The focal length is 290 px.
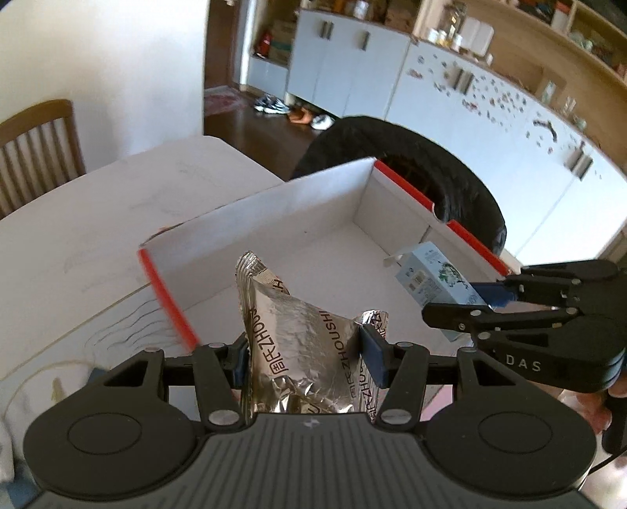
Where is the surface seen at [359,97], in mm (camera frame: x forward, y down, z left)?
(1830, -1165, -340)

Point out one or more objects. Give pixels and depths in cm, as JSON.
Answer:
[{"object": "crinkled silver foil snack bag", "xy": [302, 337], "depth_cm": 12.2}, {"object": "pale table", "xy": [98, 219], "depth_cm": 33.4}]

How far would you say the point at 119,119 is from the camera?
846mm

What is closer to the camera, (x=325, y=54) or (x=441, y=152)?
(x=441, y=152)

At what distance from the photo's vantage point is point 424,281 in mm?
195

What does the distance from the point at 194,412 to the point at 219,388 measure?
19.6cm

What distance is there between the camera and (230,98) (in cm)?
241.2

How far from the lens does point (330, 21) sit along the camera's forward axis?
1.595 m

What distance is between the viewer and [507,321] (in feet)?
0.429

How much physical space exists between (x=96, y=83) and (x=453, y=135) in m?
1.812

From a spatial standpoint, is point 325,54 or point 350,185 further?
point 325,54

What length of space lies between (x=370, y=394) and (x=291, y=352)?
0.046 m

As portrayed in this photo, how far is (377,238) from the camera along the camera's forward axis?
388 mm

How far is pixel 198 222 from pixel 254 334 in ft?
0.452

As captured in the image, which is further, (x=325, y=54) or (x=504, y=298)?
(x=325, y=54)

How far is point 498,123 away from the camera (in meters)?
1.256

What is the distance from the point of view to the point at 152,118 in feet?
3.139

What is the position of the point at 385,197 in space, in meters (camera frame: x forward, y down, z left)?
(0.348, -0.079, -0.091)
